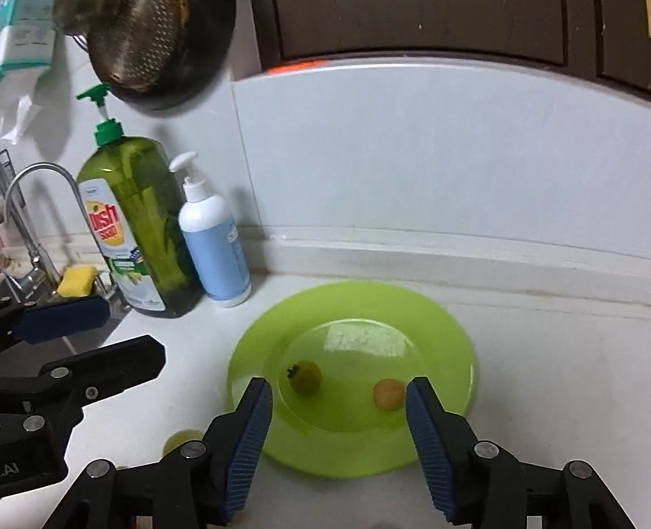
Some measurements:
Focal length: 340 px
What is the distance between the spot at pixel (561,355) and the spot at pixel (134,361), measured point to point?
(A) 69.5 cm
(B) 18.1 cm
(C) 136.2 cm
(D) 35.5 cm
D

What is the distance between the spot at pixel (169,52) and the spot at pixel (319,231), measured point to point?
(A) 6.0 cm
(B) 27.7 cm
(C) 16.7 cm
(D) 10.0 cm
B

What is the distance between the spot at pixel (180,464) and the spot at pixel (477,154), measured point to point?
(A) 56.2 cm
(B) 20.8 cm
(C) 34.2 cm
C

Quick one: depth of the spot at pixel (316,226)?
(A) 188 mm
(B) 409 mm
B

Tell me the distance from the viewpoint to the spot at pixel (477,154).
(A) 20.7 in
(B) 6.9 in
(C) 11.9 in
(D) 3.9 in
C

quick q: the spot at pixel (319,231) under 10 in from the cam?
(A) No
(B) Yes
A

